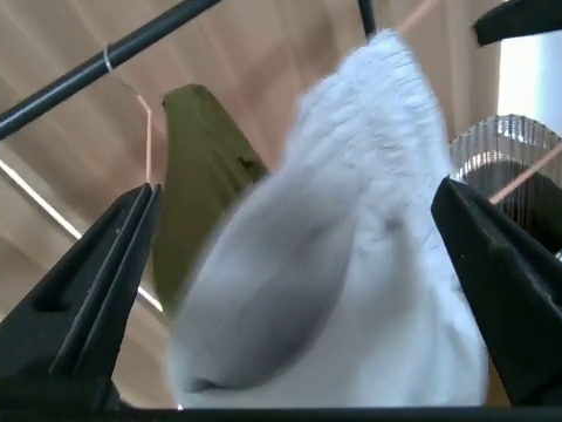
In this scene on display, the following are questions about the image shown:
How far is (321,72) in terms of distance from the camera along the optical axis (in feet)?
2.958

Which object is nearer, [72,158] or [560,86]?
[72,158]

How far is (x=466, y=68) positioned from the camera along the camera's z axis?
1109mm

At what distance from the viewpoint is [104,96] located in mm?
691

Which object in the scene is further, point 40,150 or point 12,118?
point 40,150

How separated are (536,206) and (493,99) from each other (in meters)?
0.397

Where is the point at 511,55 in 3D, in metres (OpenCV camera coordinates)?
(0.715, -0.484, 1.198)

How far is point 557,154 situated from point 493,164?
152 mm

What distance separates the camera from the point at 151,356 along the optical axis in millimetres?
1032

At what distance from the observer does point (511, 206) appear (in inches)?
44.94

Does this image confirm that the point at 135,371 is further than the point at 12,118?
Yes

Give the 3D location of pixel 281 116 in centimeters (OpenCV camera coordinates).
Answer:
(-0.1, -22.7, 91.4)

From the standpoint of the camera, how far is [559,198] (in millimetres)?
987

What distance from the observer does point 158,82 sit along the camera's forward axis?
0.726 m

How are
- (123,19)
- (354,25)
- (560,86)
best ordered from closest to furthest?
(123,19)
(354,25)
(560,86)

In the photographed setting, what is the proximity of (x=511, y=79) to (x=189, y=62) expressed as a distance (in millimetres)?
1068

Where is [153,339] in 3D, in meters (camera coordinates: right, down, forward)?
(-0.339, 0.340, 0.991)

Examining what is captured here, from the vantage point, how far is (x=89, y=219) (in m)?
0.763

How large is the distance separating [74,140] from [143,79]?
17.5 centimetres

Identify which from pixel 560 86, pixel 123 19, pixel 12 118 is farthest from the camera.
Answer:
pixel 560 86

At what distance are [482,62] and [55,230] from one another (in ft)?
3.985

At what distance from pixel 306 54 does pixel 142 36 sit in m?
0.503

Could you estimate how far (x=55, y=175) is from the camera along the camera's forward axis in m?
0.699
